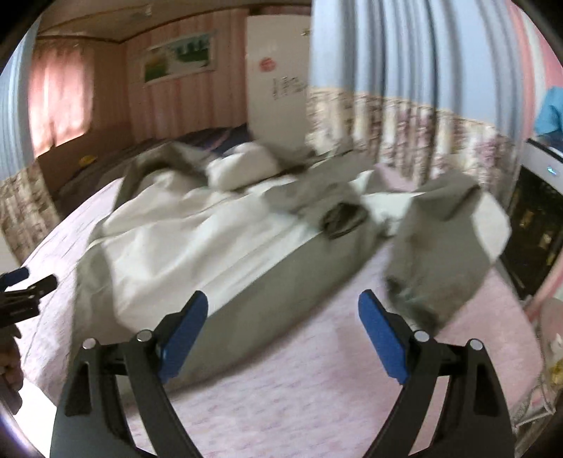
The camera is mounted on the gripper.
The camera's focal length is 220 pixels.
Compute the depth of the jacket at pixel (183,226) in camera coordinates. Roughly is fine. Roughly 29 cm from the viewpoint.
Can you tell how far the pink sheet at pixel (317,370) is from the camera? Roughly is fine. Looks like 15 cm.
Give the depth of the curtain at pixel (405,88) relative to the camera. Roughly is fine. 50 cm from the camera.
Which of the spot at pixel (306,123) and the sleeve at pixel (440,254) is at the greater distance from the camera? Looks like the spot at pixel (306,123).
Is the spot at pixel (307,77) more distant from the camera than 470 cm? no
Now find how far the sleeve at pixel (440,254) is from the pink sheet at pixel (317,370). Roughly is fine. My estimate is 19 cm.
